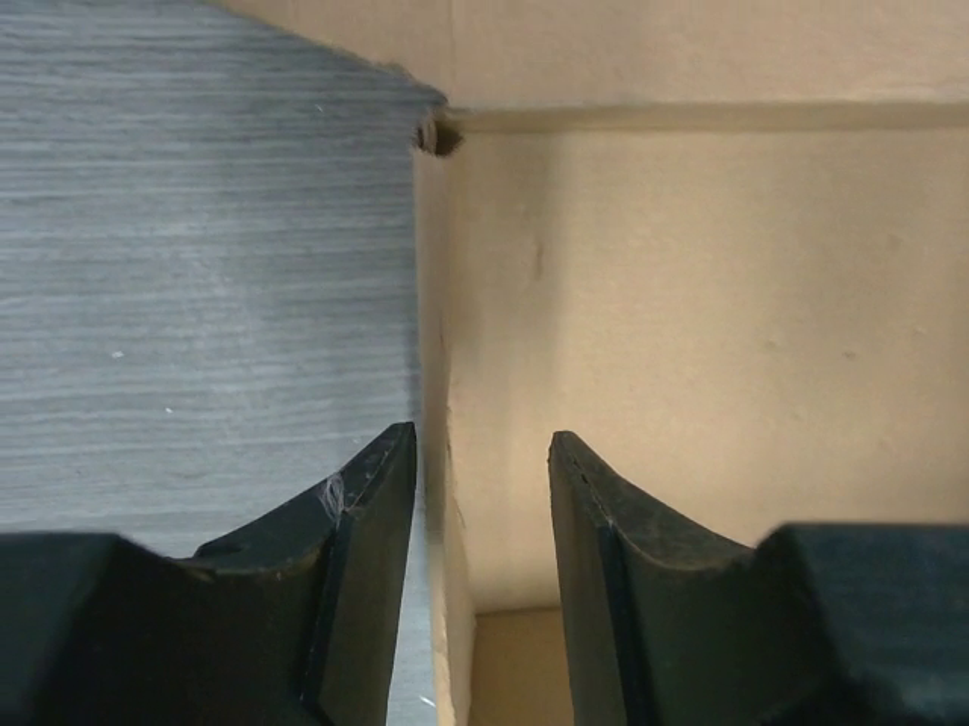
Question: Is the robot's tool lined up with the box at (694, 207), allowing 0.05 meters of error?
[A] Yes [B] No
Answer: B

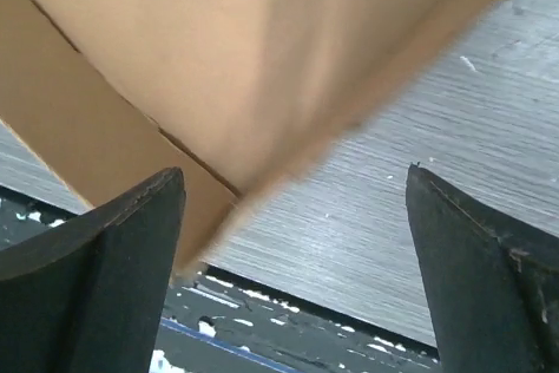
Question: Is the robot's tool lined up with the box at (203, 2), allowing 0.029 meters of error?
[A] Yes [B] No
Answer: B

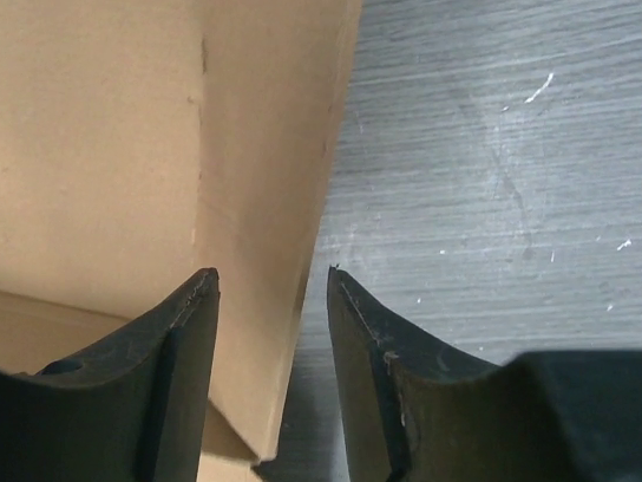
Question: Is the robot's tool lined up with the box at (125, 97), allowing 0.027 meters of error?
[A] Yes [B] No
Answer: B

